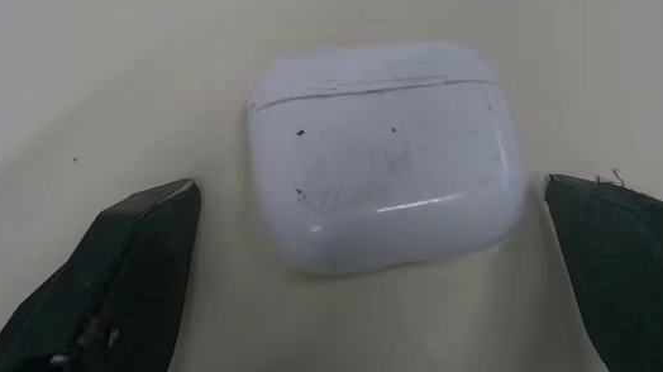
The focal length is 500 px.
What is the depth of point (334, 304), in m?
0.097
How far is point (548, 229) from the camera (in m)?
0.104
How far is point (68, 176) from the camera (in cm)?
10.5
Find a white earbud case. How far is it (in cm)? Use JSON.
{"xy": [386, 155], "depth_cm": 8.5}
